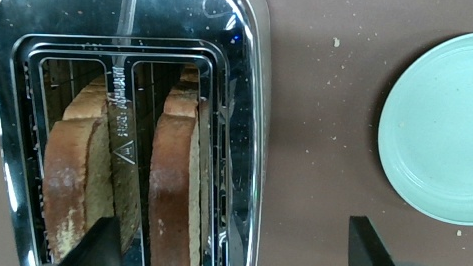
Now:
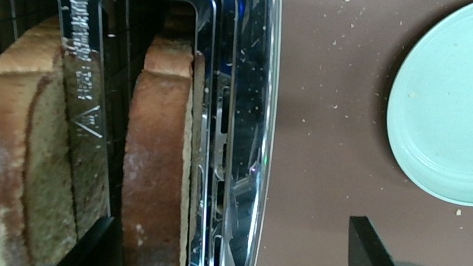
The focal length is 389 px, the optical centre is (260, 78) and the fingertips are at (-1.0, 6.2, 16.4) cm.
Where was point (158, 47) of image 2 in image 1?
[173, 96]
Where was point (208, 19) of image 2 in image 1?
[207, 75]
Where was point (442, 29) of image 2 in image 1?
[421, 65]
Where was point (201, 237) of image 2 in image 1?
[211, 242]
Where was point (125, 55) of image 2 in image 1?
[151, 103]
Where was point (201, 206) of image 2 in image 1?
[210, 217]
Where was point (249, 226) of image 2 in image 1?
[248, 231]
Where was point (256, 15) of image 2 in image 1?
[240, 71]
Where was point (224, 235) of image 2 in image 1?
[228, 239]
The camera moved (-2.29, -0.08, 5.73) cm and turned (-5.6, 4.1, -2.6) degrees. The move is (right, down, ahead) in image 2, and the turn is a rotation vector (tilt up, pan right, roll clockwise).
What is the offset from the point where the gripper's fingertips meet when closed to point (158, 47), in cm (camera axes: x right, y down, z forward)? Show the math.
Same point in image 1: (173, 96)
Lens distortion: small
Without the rotation = (173, 96) rotated by (5.6, -4.1, 2.6) degrees = (143, 53)
Disparity in x = 143 − 158 = -15 px
Pixels from centre = 143 − 260 = -117 px
Depth = (focal length × move right − pixels from centre × move ahead) ÷ disparity = (389 × (-2.29) − (-117) × 5.73) ÷ (-15) = (-890.81 − (-670.41)) ÷ (-15) = -220.4 ÷ (-15) = 14.7 cm
Right of the camera = (x − centre x) × depth ÷ focal length = (158 − 260) × 14.7 ÷ 389 = -3.9 cm
Down from the camera = (y − centre y) × depth ÷ focal length = (47 − 78) × 14.7 ÷ 389 = -1.2 cm
From the fingertips = (right, down, depth) − fingertips = (-3.9, -1.2, 14.7) − (-1.0, 6.2, 16.4) = (-2.9, -7.4, -1.7) cm
Between the fingers? no
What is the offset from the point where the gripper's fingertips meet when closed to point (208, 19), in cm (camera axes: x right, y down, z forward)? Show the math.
Same point in image 1: (207, 75)
Lens distortion: small
Without the rotation = (207, 75) rotated by (5.6, -4.1, 2.6) degrees = (179, 33)
Disparity in x = 179 − 208 = -29 px
Pixels from centre = 179 − 260 = -81 px
Depth = (focal length × move right − pixels from centre × move ahead) ÷ disparity = (389 × (-2.29) − (-81) × 5.73) ÷ (-29) = (-890.81 − (-464.13)) ÷ (-29) = -426.68 ÷ (-29) = 14.7 cm
Right of the camera = (x − centre x) × depth ÷ focal length = (208 − 260) × 14.7 ÷ 389 = -2.0 cm
Down from the camera = (y − centre y) × depth ÷ focal length = (19 − 78) × 14.7 ÷ 389 = -2.2 cm
From the fingertips = (right, down, depth) − fingertips = (-2.0, -2.2, 14.7) − (-1.0, 6.2, 16.4) = (-1.0, -8.4, -1.7) cm
Between the fingers? no
